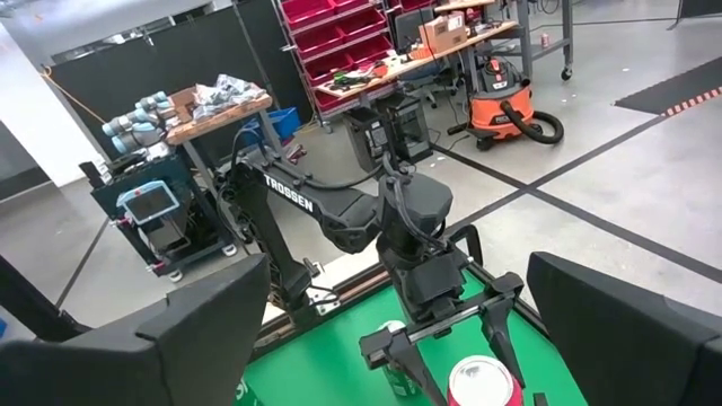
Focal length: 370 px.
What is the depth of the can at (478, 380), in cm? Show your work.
True size ≈ 5.8 cm
Opposite edges: (449, 380), (516, 380)
Apparent size = 516 - 449 = 67 px
Distance from the camera = focal length × true size / apparent size = 370 × 5.8 / 67 = 32.0 cm
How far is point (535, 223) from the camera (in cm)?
208.9
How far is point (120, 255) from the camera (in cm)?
333.8
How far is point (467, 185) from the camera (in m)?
2.629
